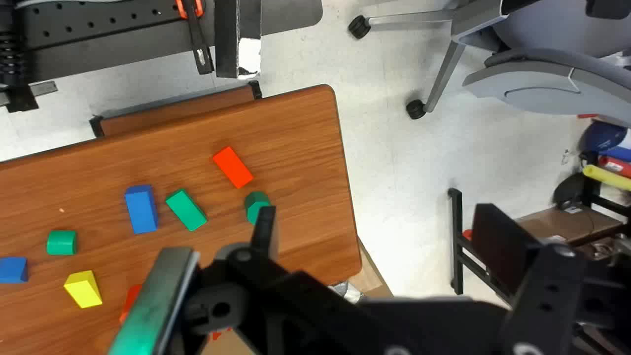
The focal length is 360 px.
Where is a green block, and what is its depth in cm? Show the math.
Position in the image: (183, 206)
Edges: (172, 193), (200, 226)
Apparent size = sqrt((200 - 172)^2 + (226 - 193)^2) = 43 px
Real size ≈ 6.1 cm
Depth = focal length * real size / apparent size = 360 * 6.1 / 43 = 51.1 cm
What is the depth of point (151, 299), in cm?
9.3
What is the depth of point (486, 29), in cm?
89.6
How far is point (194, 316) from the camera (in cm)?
10.5
